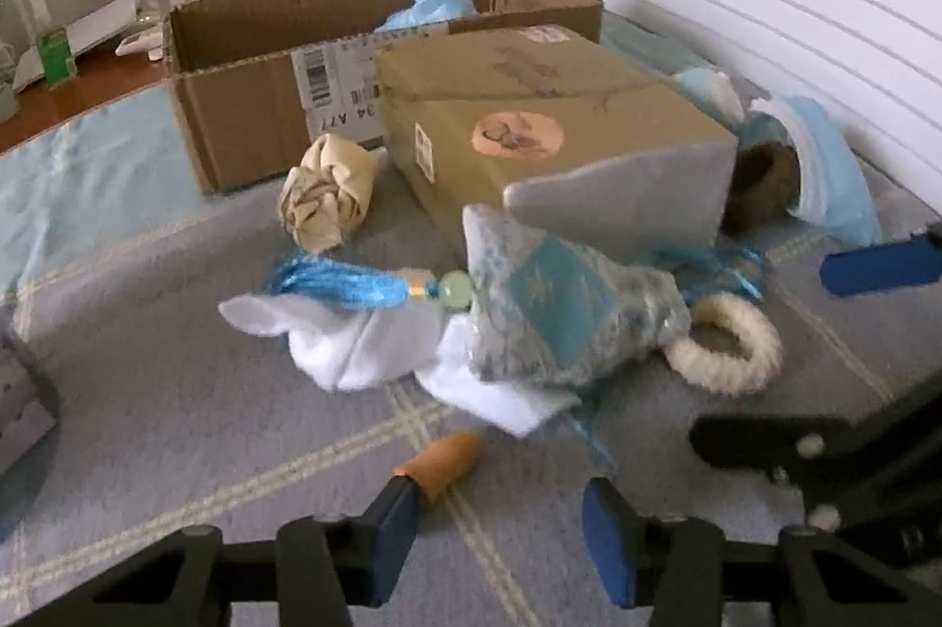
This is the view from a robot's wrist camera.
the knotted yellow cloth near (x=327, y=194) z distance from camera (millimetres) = 231
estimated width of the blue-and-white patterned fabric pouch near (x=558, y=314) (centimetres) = 4.2
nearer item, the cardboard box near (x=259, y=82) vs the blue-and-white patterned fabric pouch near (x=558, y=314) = blue-and-white patterned fabric pouch
